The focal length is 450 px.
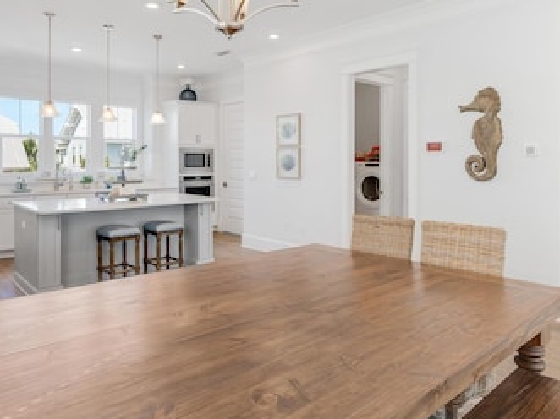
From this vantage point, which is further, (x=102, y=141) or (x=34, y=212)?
(x=102, y=141)

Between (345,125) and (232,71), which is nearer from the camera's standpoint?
(345,125)

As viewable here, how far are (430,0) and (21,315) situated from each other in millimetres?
4409

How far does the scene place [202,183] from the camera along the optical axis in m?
7.89

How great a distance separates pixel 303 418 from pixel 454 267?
1.59 metres

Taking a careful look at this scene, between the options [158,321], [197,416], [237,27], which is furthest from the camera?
[237,27]

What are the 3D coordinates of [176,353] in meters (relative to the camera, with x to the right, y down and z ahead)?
(-0.28, 0.38, 1.24)

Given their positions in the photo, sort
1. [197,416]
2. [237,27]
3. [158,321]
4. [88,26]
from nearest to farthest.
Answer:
[197,416] < [158,321] < [237,27] < [88,26]

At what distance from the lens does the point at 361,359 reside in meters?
1.26

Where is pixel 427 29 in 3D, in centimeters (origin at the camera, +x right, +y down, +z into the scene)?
(146, -182, 455)

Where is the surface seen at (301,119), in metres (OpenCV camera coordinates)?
(0.26, -1.18, 5.78)

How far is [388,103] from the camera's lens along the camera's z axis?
6.38 metres

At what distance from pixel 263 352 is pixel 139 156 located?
283 inches

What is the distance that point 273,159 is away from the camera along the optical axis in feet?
20.3

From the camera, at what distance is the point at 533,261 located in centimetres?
409

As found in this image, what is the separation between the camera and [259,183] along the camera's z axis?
21.1ft

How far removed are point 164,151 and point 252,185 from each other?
2264mm

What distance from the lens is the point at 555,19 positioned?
378cm

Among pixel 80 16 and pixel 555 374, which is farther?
pixel 80 16

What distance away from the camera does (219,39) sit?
18.4 ft

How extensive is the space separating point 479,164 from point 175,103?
5.04 metres

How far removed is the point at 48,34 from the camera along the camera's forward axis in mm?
5163

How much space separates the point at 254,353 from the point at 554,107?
3688 mm
